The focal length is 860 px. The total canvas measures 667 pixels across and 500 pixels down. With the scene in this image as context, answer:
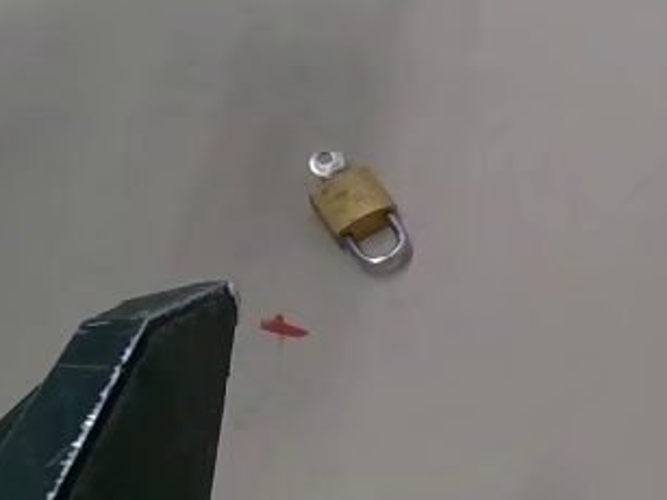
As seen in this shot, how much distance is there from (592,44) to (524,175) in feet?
0.245

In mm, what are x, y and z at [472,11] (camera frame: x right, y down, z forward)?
(57, -97, 346)

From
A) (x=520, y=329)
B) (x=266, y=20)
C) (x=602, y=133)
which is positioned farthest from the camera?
(x=266, y=20)

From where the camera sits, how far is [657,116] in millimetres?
293

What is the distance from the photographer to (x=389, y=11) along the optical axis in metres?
0.354

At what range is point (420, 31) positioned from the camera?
1.126ft

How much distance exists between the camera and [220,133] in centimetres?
32.2

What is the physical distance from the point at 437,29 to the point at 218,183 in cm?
11.0

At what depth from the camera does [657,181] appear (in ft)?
0.896

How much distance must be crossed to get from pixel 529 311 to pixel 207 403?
171 millimetres

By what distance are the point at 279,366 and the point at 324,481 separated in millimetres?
40

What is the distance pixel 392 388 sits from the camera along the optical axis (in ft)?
0.796

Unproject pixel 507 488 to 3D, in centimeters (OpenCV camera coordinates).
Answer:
(4.5, 6.1, 21.7)

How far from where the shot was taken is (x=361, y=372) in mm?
247

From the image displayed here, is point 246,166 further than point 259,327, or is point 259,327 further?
point 246,166

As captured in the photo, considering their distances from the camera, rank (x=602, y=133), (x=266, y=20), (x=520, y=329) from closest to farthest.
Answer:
1. (x=520, y=329)
2. (x=602, y=133)
3. (x=266, y=20)

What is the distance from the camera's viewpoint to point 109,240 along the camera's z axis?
29.8cm

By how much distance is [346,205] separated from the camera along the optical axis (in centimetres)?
28.0

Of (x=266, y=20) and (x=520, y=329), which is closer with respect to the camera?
(x=520, y=329)

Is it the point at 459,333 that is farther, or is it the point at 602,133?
the point at 602,133

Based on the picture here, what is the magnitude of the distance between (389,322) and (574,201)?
74mm

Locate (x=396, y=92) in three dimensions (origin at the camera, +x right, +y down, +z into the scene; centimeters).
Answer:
(2.4, -5.9, 32.1)

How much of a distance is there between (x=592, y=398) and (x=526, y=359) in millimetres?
22
